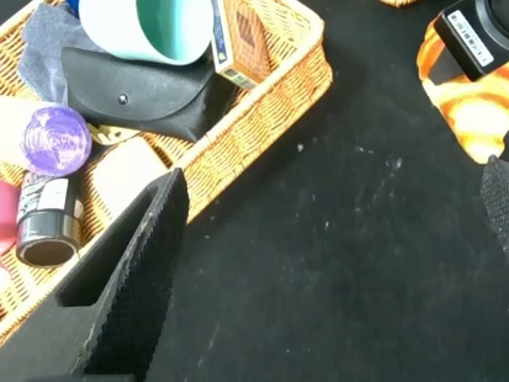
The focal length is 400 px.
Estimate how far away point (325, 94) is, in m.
0.387
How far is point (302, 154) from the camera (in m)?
0.366
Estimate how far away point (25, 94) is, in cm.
47.0
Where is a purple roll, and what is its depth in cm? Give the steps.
Pixel: (57, 137)
Edge pixels: (48, 174), (65, 107)
Apparent span = √((65 - 48)² + (174 - 107)²) = 69 px
Actual span ≈ 6.1 cm
Depth = focal length × actual span / apparent span = 400 × 6.1 / 69 = 35.4 cm
